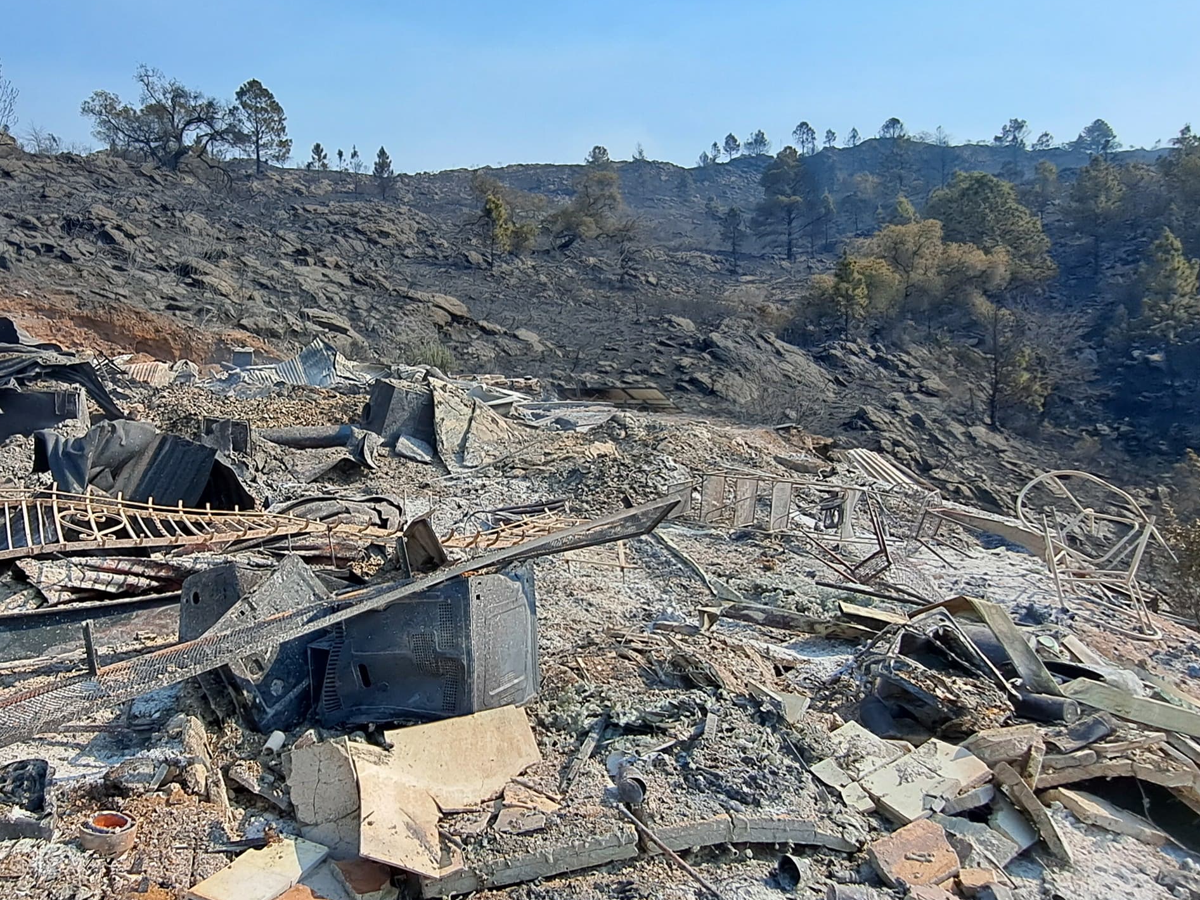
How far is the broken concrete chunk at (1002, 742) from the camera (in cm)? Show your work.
Opposite edges: (963, 747), (1043, 735)
Physical size ≈ 36.2 cm
Size in the image = √((1043 − 963)² + (747 − 735)²) = 81 px
Focal length ≈ 1020 px
Depth = focal length × physical size ÷ size in the image = 1020 × 36.2 ÷ 81 = 455.9 cm
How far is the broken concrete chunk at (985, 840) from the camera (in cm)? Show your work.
Opposite edges: (943, 827), (1022, 848)
Physical size ≈ 32.4 cm
Size in the image = √((1022 − 943)² + (848 − 827)²) = 82 px
Depth = focal length × physical size ÷ size in the image = 1020 × 32.4 ÷ 82 = 403.0 cm
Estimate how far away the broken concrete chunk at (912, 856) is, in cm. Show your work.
Opposite edges: (878, 874), (948, 839)
Physical size ≈ 29.2 cm
Size in the image = √((948 − 878)² + (874 − 839)²) = 78 px
Depth = focal length × physical size ÷ size in the image = 1020 × 29.2 ÷ 78 = 381.8 cm
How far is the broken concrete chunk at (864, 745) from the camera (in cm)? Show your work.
Opposite edges: (829, 734), (894, 761)
Physical size ≈ 31.8 cm
Size in the image = √((894 − 829)² + (761 − 734)²) = 70 px
Depth = focal length × physical size ÷ size in the image = 1020 × 31.8 ÷ 70 = 463.4 cm
